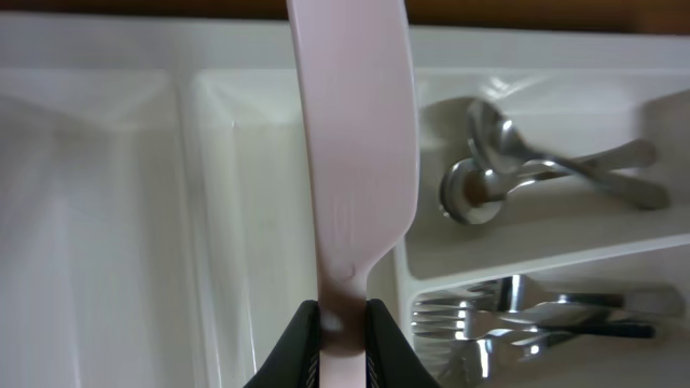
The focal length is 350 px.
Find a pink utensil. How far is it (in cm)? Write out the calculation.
Position in the image: (348, 31)
Opposite edges: (312, 194), (416, 185)
Size in pixels = √((416 − 312)² + (194 − 185)²) = 104 px
True size ≈ 2.6 cm
Depth = focal length × true size / size in pixels = 350 × 2.6 / 104 = 8.8 cm
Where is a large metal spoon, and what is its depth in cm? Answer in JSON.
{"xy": [501, 151], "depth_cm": 21.3}
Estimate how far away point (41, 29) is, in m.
0.125
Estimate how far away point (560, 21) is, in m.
0.242
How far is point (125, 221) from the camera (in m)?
0.171
